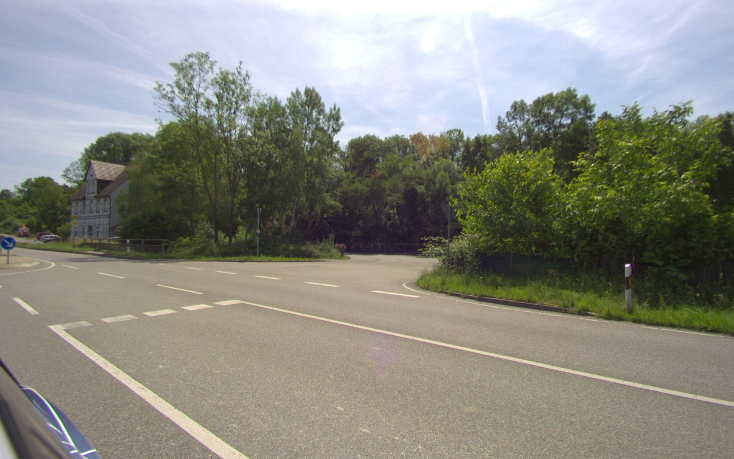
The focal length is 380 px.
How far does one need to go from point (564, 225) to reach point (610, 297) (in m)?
3.11

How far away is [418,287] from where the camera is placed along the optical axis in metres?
12.7

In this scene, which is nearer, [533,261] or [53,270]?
[533,261]

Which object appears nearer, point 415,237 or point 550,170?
point 550,170

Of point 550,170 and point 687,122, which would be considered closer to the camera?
point 687,122

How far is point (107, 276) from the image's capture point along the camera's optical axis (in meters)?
14.2

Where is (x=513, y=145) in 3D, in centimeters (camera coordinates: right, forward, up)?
(2010, 5289, 1126)

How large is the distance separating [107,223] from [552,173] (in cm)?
6786

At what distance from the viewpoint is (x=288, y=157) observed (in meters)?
31.8

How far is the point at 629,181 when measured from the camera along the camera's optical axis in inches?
458

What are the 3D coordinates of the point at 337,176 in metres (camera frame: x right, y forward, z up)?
(-3.77, 48.18, 6.46)

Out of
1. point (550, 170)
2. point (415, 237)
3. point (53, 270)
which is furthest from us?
point (415, 237)

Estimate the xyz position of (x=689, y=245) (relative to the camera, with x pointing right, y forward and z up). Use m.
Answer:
(7.65, 9.22, -0.36)

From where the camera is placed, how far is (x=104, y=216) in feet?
200

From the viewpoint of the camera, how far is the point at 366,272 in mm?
19955

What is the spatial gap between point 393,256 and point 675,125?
30.4 meters

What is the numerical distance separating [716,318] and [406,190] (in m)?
38.5

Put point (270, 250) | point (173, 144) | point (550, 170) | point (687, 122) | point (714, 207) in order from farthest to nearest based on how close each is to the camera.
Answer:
point (173, 144) > point (270, 250) > point (550, 170) > point (687, 122) > point (714, 207)

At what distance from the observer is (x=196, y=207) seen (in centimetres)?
4548

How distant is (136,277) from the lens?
1410 cm

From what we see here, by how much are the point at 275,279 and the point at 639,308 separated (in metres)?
10.9

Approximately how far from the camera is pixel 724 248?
8707 mm

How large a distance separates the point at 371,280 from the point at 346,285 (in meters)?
2.83
